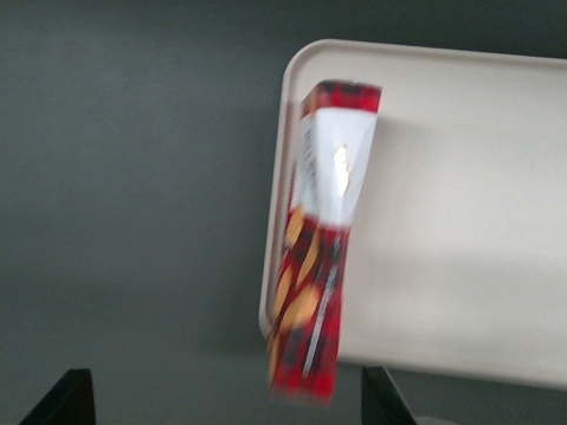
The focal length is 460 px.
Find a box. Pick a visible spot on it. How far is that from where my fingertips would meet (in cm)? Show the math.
Where the fingertips would meet: at (223, 372), depth ≈ 16.3 cm
Box: at (316, 244), depth ≈ 31.4 cm
Ahead = object depth - fingertip depth = 31.4 - 16.3 = 15.1 cm
Right of the fingertips ≈ 5.2 cm
Down from the fingertips ≈ -3.9 cm
Distance = √(ahead² + right² + down²) = √(15.1² + 5.2² + (-3.9)²) = 16.4 cm
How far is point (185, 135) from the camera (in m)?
0.40
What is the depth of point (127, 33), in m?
0.39
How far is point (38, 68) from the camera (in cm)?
40.4
